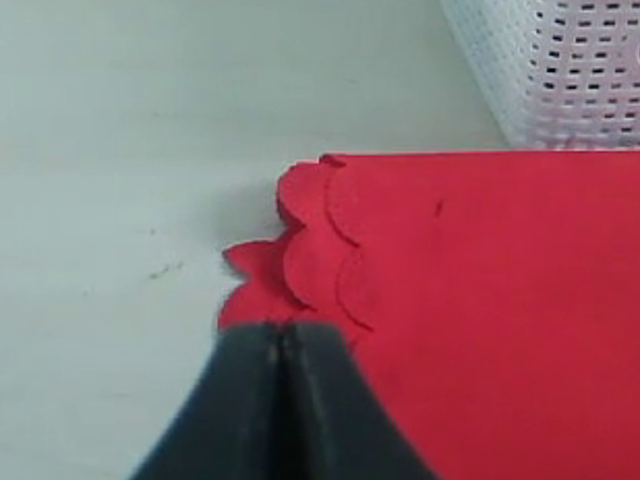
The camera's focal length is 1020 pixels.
Where along the depth axis is pixel (32, 280), counting from the camera in metres? Answer in a sentence. Measured from the camera, pixel (32, 280) is 0.372 m away.
Distance of pixel (243, 129) from the lens in metres? Answer in a sentence. Pixel (243, 129) sits 0.445 m from the camera.
Compute the depth of pixel (568, 176) in camera coordinates. Give it in metres. Answer in a sentence. The z-distance from the camera to pixel (568, 176) is 0.409 m.
Could you work out the distance between pixel (243, 129) and pixel (580, 34) in metres? Answer in a sentence. Measured in 3D, the distance from pixel (243, 129) to pixel (580, 34) is 0.148 m.
How far does pixel (580, 34) lie from the point of view of this shot in metres? Answer in a sentence. In camera coordinates, pixel (580, 34) has a depth of 0.384 m.
how far away is pixel (442, 44) from the camera in this shot
Give it in metres. Answer in a sentence. The distance from the camera to pixel (442, 44) comes out to 0.504 m.
What's the distance from my viewpoint to pixel (233, 94) in metres? Answer in a sentence. The camera sees pixel (233, 94) at a depth of 0.466 m.
Tell me the distance between the camera and pixel (605, 27). Give it in metres. Answer in a sentence. From where the picture was taken, pixel (605, 27) is about 0.384 m away.
